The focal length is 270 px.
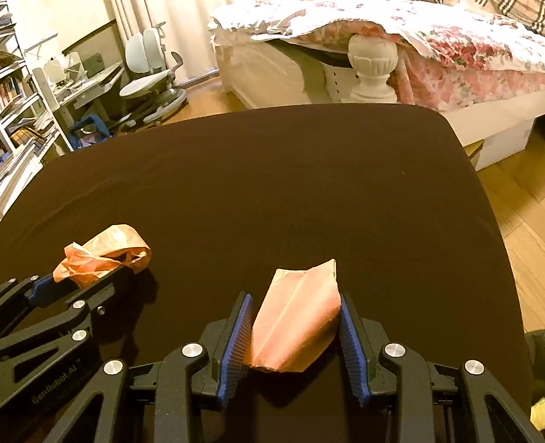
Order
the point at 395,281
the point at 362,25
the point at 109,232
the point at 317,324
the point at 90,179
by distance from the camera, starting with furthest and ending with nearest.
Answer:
the point at 362,25
the point at 90,179
the point at 109,232
the point at 395,281
the point at 317,324

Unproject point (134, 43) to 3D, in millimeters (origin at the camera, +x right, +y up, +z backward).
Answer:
(-1199, 1497, -1690)

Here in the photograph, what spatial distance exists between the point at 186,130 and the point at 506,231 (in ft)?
3.485

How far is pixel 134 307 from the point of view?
0.155 metres

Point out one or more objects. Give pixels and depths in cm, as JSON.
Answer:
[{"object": "bed", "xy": [448, 51], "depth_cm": 41.4}]

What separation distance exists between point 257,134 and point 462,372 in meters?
0.251

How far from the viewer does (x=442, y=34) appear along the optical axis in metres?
0.415

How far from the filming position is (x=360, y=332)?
82mm

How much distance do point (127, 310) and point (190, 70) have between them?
8.992 feet

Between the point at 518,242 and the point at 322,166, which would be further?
the point at 518,242

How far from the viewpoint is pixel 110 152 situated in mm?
337

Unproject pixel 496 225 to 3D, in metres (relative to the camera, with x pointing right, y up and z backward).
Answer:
(0.145, -0.001, -0.132)

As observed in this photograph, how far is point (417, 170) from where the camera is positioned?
0.590 feet

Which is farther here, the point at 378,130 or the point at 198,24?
the point at 198,24

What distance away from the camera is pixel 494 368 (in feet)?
0.267

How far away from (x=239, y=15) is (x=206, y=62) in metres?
1.281

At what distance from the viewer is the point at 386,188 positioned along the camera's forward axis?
175 mm

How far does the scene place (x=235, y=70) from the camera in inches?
61.70
